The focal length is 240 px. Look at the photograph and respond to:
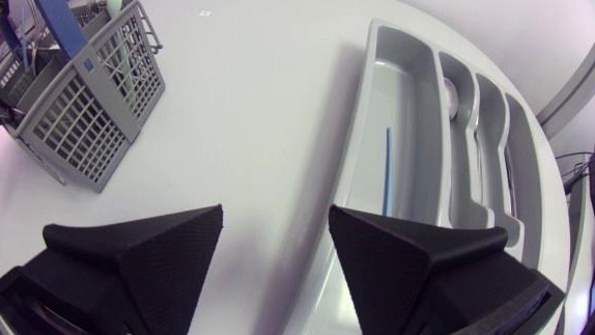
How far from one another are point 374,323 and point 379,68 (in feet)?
0.953

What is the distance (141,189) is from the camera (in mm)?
180

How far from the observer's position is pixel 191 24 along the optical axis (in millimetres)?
290

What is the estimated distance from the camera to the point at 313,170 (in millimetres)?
210

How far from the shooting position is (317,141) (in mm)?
223

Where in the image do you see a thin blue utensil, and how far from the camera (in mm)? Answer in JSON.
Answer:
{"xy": [388, 172], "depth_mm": 214}

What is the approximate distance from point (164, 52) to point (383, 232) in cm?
33.1

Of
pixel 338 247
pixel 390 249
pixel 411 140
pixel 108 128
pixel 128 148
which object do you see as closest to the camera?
pixel 390 249

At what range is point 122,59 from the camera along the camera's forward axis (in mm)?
146

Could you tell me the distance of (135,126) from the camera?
190 mm

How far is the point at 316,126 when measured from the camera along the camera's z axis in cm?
23.0

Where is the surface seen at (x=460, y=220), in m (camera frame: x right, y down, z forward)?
(0.166, 0.056, 0.193)

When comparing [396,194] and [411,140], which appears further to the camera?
[411,140]

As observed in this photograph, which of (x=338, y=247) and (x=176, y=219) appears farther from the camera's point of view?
(x=338, y=247)

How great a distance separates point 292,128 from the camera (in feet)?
0.740

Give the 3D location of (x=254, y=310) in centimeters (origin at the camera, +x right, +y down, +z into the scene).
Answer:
(-3.0, 11.0, 15.4)

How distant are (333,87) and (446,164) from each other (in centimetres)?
15.0

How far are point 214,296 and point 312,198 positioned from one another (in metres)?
0.114
